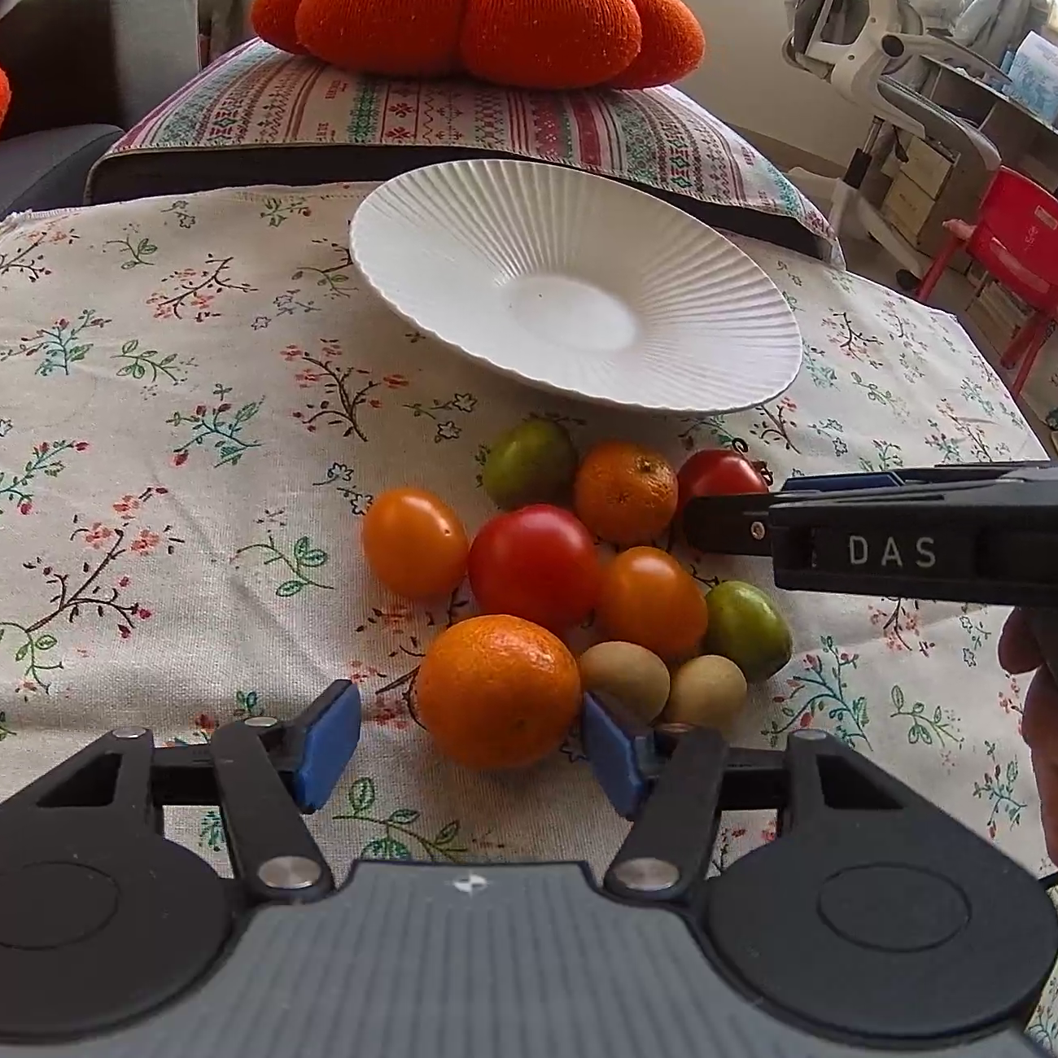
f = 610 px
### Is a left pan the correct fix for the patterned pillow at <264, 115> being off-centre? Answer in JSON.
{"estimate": "yes"}

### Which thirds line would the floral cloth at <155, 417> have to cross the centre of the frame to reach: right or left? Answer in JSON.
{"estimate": "right"}

